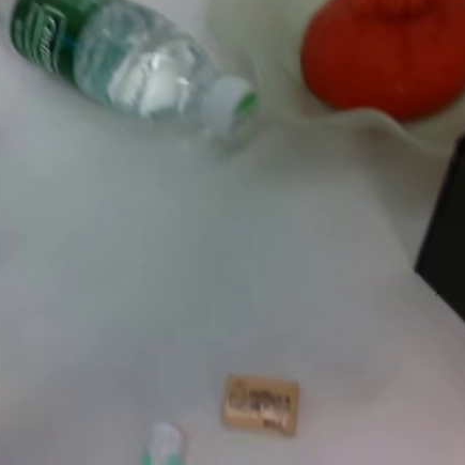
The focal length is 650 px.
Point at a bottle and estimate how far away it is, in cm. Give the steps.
Pixel: (128, 59)
Edges: (100, 100), (141, 6)
Size in the image = √((141 − 100)² + (100 − 6)²) = 103 px
Real size ≈ 5.8 cm
Distance = focal length × real size ÷ size in the image = 650 × 5.8 ÷ 103 = 36.6 cm
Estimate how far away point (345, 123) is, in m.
0.360
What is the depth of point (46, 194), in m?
0.377
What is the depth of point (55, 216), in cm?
36.8
